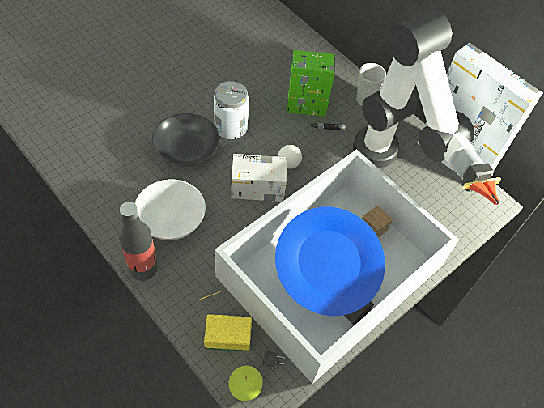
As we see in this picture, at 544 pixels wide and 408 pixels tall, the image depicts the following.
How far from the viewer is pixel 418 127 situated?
5.047 feet

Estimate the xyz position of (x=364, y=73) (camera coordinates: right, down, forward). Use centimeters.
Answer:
(23.8, -33.6, 153.0)

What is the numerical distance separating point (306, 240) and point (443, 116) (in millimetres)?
394

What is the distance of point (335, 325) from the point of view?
1225 mm

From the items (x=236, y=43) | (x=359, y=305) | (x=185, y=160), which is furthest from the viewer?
(x=236, y=43)

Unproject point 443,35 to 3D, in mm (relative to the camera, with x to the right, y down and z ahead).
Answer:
(330, -325, 1137)

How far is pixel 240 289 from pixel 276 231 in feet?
0.578

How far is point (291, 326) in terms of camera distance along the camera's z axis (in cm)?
109.5

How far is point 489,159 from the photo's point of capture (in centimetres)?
135.3

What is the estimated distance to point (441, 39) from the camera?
1.138 meters

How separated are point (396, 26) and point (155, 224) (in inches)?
25.76

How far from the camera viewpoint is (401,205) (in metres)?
1.292

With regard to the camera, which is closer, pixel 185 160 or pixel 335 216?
pixel 335 216

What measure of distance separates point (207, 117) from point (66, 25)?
497 millimetres

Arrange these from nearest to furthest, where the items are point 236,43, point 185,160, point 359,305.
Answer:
point 359,305, point 185,160, point 236,43

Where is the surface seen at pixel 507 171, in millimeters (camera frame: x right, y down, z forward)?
(625, -87, 1556)

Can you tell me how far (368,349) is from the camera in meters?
2.191

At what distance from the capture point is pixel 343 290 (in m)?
1.199

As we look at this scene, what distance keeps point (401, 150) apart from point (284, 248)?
0.472 meters

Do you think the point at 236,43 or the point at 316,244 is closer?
the point at 316,244

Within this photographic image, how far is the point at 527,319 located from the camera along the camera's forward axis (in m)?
2.294

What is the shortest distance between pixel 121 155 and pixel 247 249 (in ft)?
1.328
